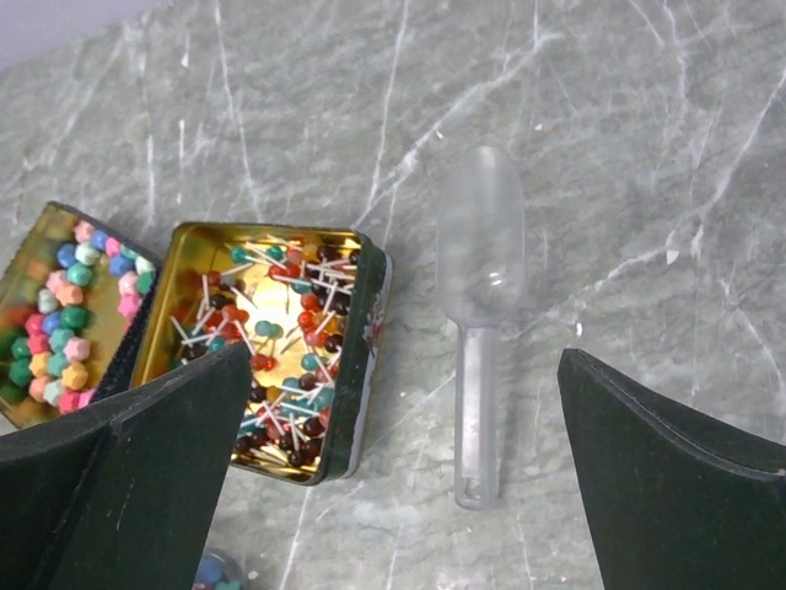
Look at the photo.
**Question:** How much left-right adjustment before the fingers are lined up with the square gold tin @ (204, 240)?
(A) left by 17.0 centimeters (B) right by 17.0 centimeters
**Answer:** A

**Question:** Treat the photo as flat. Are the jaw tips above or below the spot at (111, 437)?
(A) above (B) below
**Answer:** A

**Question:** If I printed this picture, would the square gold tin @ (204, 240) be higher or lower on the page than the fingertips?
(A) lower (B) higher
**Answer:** B

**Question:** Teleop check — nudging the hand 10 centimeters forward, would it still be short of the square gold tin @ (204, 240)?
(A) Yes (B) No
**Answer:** A

